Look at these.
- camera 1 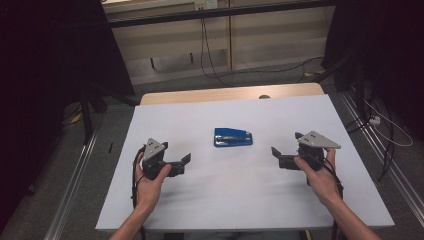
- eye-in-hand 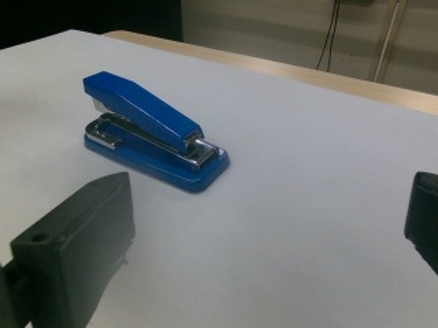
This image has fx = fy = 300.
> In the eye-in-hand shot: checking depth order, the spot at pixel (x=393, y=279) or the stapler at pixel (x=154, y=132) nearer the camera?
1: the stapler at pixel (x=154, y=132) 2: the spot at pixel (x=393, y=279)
2
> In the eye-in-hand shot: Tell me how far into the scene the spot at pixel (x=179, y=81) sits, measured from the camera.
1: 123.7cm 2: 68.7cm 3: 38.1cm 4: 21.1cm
3
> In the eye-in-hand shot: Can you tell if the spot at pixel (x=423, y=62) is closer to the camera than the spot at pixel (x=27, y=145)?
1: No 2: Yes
1
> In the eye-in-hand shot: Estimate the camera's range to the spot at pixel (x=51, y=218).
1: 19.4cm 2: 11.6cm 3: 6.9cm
3
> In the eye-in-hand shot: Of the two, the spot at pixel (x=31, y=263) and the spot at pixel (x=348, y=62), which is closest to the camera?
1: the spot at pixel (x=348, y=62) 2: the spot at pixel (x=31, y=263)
2
